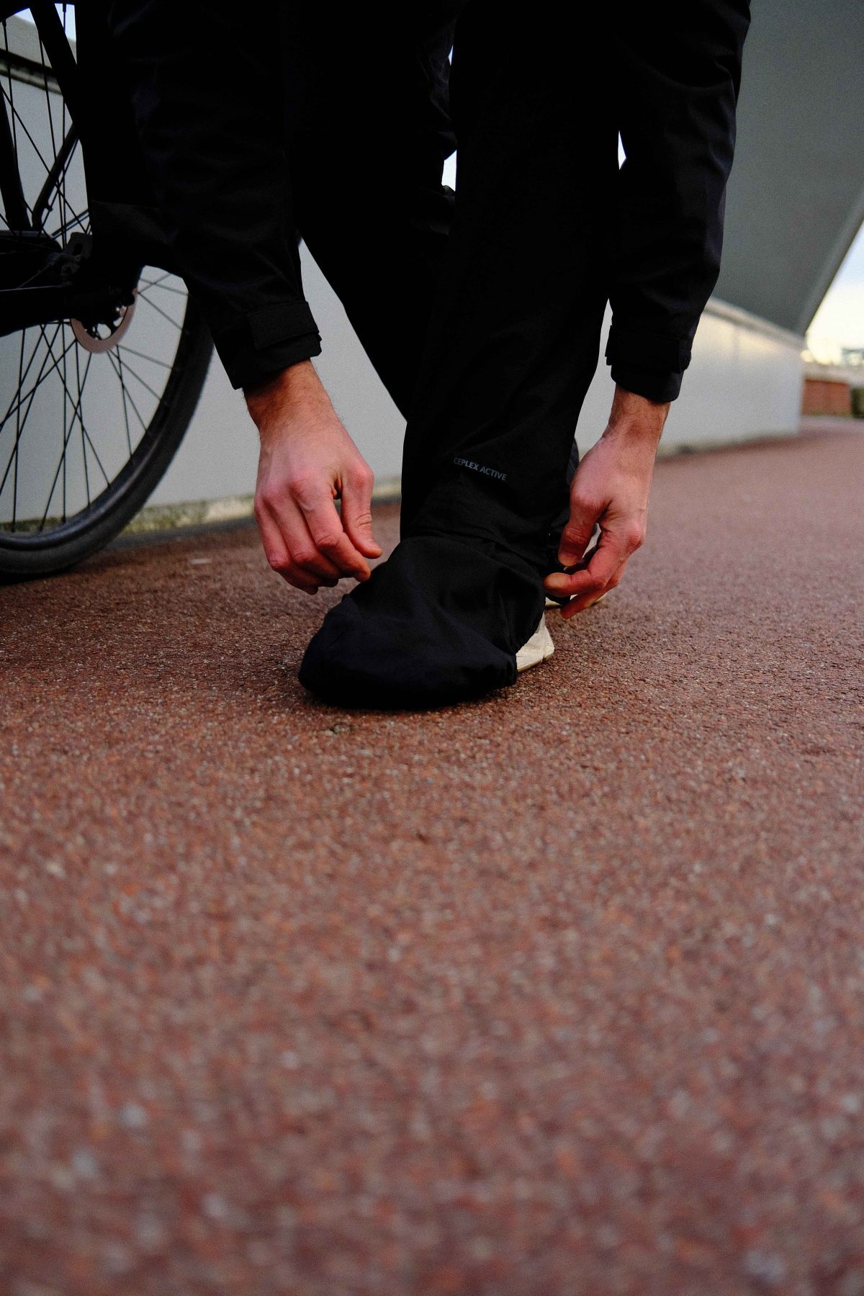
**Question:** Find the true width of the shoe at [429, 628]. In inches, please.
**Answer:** 4.4 inches

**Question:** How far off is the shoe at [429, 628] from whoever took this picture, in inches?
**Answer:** 36.3 inches

